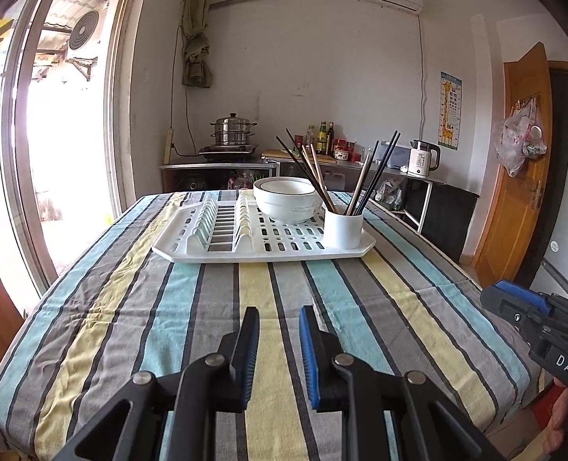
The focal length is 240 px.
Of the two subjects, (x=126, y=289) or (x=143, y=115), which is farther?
(x=143, y=115)

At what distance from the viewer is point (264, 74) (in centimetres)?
154.2

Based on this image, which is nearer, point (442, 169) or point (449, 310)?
point (449, 310)

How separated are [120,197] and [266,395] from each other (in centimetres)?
133.8

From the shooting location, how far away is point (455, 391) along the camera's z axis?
156mm

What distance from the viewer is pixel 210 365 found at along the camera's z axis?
7.3cm

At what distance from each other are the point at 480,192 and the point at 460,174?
259 mm

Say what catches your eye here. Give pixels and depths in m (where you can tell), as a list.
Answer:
- wooden door [524, 170]
- table [399, 295]: 0.308 m
- white cup [343, 229]: 0.392 m
- white bowl [285, 205]: 0.453 m
- white dish rack [187, 252]: 0.354 m
- white kettle [422, 158]: 1.293 m

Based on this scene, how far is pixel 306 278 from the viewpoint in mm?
335

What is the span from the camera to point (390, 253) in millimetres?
426

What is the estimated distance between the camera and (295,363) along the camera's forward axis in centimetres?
20.4

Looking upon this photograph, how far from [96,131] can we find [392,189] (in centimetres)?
199.6

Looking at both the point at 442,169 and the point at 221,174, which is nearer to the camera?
the point at 221,174

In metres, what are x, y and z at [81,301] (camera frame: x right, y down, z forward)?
(-0.283, 0.092, 0.236)

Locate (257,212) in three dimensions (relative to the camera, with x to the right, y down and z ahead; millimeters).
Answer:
(-61, -41, 556)

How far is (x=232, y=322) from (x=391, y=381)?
0.214 m

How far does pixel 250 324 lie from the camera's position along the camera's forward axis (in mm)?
105

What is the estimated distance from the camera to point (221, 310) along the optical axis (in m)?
0.264
